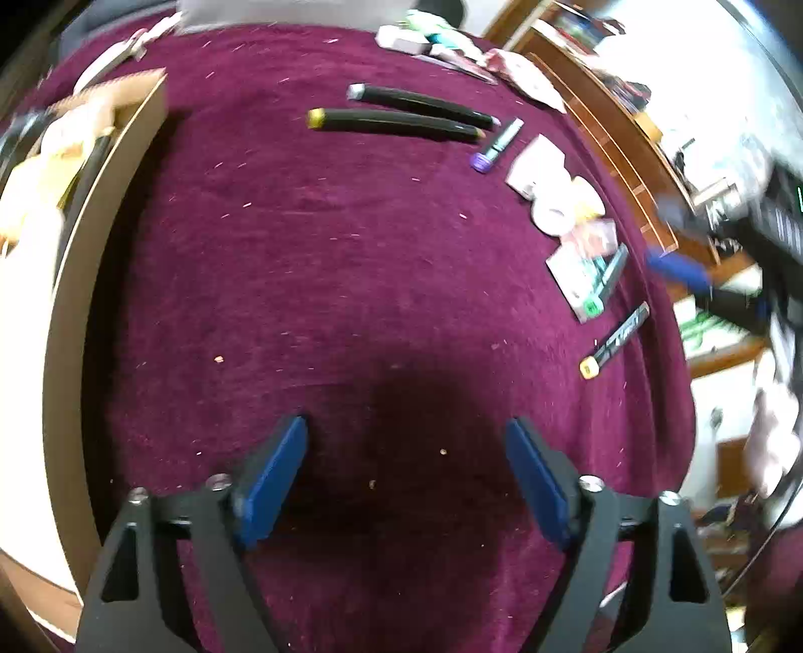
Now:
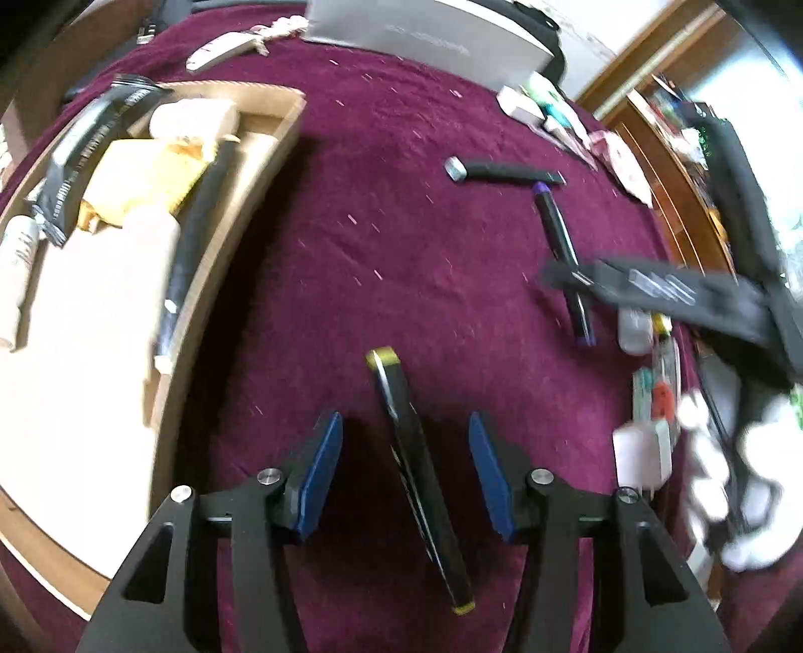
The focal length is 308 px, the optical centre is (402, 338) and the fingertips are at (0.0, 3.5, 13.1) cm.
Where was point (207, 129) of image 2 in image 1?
[85, 129]
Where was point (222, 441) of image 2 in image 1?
[114, 405]
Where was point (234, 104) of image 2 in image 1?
[106, 101]
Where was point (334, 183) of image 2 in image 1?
[201, 140]
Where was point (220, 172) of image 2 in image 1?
[97, 160]
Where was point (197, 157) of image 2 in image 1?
[78, 155]
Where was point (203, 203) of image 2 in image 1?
[81, 190]
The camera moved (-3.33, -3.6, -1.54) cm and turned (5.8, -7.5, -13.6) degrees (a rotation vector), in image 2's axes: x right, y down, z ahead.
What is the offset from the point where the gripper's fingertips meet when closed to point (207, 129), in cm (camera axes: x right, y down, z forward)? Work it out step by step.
Same point in image 1: (85, 129)
Lens distortion: too large to triangulate
Estimated depth ≈ 12.1 cm
Right of the camera ≈ -11.4 cm
Down from the camera ≈ -12.2 cm
From the fingertips = (right, down, depth) − fingertips = (-11.4, -12.2, 12.1) − (0.0, 3.5, 13.1) = (-11.4, -15.7, -1.0) cm
If I closed now, would that point be between the fingertips? no
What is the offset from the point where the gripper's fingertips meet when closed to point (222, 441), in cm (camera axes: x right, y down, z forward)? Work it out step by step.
Same point in image 1: (114, 405)
Lens distortion: too large to triangulate
Estimated depth ≈ 11.4 cm
Right of the camera ≈ -8.0 cm
Down from the camera ≈ 4.6 cm
From the fingertips = (right, down, depth) − fingertips = (-8.0, 4.6, 11.4) − (0.0, 3.5, 13.1) = (-8.0, 1.1, -1.7) cm
If I closed now, would that point be between the fingertips? no
